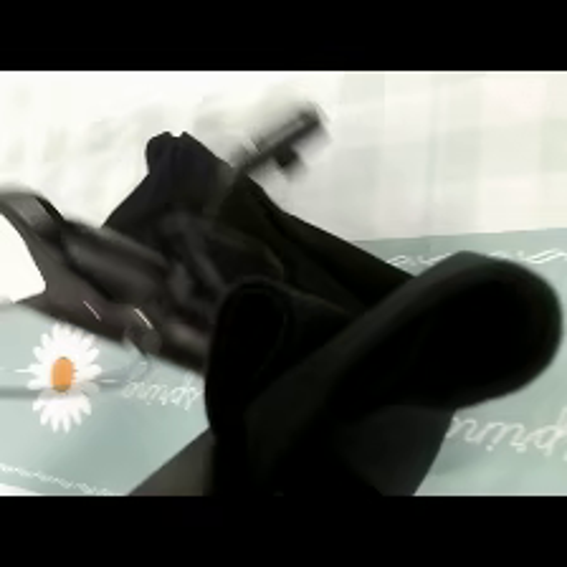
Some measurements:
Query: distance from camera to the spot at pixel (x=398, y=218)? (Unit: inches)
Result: 17.8 in
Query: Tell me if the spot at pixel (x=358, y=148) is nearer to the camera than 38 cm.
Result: no
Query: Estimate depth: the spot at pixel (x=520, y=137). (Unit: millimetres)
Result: 411 mm
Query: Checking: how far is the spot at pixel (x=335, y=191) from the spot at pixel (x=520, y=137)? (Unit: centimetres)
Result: 14.2 cm
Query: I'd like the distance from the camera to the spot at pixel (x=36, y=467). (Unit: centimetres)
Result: 64.5 cm
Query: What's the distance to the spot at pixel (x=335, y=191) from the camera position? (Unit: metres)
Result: 0.485 m
